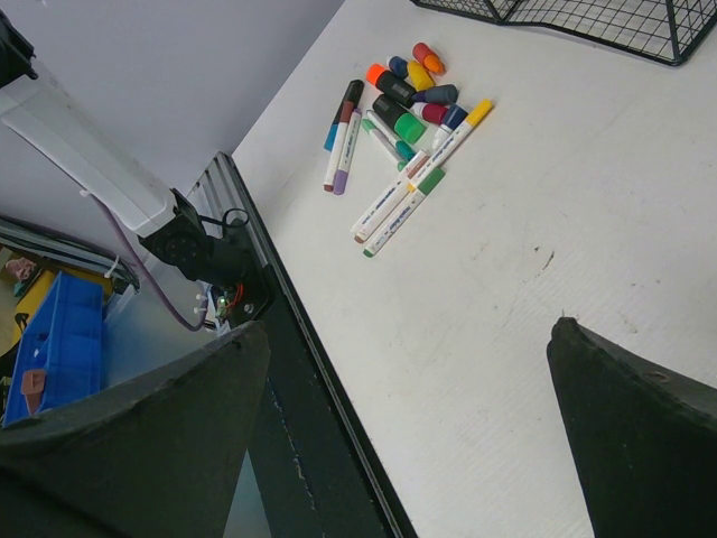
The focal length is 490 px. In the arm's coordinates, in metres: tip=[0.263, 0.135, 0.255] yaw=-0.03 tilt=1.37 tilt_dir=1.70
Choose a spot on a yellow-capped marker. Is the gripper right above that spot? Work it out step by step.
Yellow-capped marker: pixel (485, 105)
Where the gripper would land: (627, 420)
Gap right in the image ≈ -0.079 m
Gap up in the image ≈ 0.313 m
Image right, in the arm's axes = (cos(yaw), sin(yaw)) = (cos(-0.03), sin(-0.03)) = (1.000, -0.030)
Image up, in the arm's axes = (-sin(yaw), cos(yaw)) = (0.030, 1.000)
Move = gap right · image right + gap up · image up = -0.079 · (1.000, -0.030) + 0.313 · (0.030, 1.000) = (-0.070, 0.315) m
Goal = tip + move = (0.263, 0.135) + (-0.070, 0.315) = (0.193, 0.450) m
Length of the move = √((-0.070)² + 0.315²) = 0.323 m
Lined up (within 0.02 m)? 0.323 ≥ 0.02, so no
